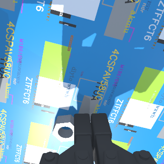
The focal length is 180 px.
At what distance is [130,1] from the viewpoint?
9.3cm

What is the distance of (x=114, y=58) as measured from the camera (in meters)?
0.107

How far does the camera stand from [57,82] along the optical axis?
0.114 metres

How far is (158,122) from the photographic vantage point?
12.8 cm

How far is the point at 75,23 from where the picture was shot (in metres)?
0.098

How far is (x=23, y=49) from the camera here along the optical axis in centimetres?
10.4

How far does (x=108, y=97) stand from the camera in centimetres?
11.9

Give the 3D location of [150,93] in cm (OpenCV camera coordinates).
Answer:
(4.3, 0.8, 11.7)

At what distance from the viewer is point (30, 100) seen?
4.72 inches
